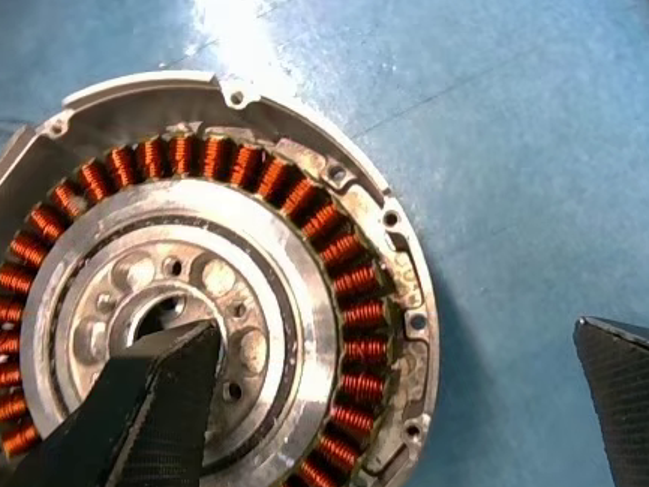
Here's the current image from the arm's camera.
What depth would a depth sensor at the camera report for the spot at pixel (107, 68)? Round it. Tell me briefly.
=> Roughly 16 centimetres.
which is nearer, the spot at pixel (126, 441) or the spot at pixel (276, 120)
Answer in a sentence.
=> The spot at pixel (126, 441) is the nearer one.
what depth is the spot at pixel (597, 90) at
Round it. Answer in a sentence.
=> The camera is 13 centimetres from the spot at pixel (597, 90).
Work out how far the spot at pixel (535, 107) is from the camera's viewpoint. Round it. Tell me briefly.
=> Depth: 13 centimetres.
